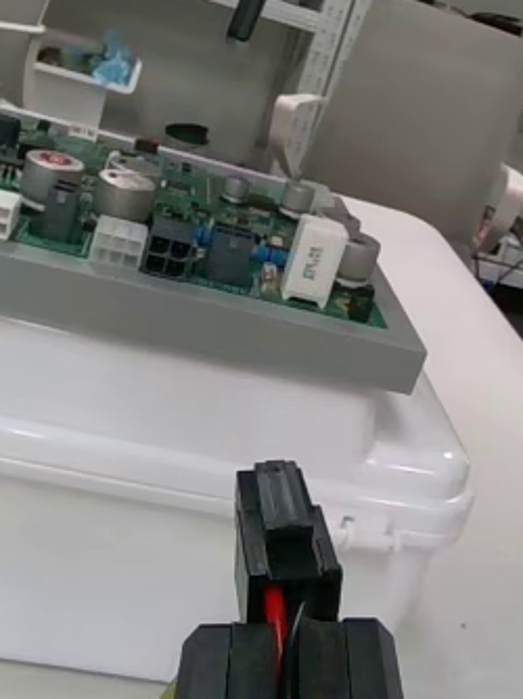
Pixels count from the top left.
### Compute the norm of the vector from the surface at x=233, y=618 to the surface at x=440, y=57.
Approximately 1.76 metres.

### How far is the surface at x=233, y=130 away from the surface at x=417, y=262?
Approximately 2.05 metres.

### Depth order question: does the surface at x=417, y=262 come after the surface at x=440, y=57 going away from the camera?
No.

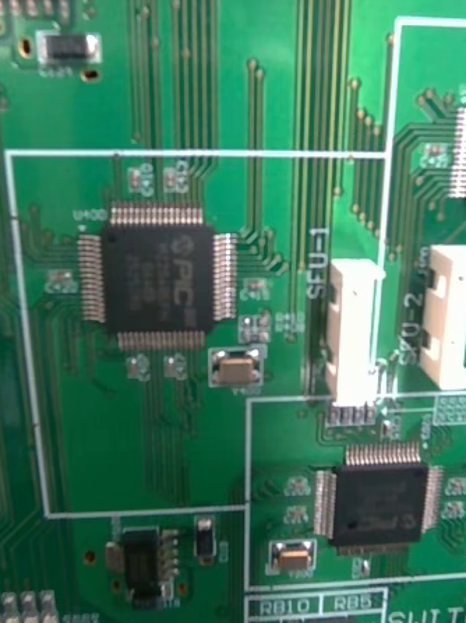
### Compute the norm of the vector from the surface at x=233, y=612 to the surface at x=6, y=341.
Approximately 0.04 metres.

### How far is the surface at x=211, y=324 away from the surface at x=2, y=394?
Approximately 0.02 metres.

